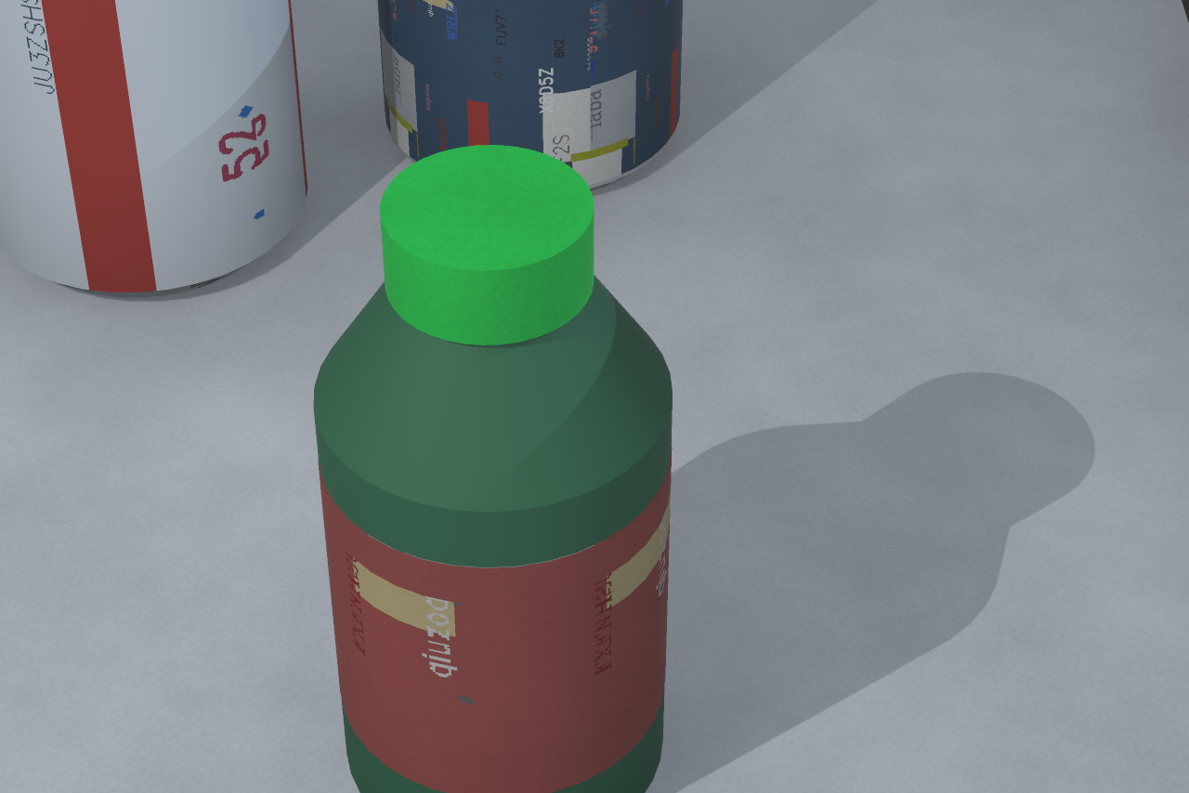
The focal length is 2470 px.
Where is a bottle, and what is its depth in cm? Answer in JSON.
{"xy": [496, 495], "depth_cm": 34.7}
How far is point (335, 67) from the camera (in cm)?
57.5
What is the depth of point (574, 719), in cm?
37.9
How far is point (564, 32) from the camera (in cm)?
50.4
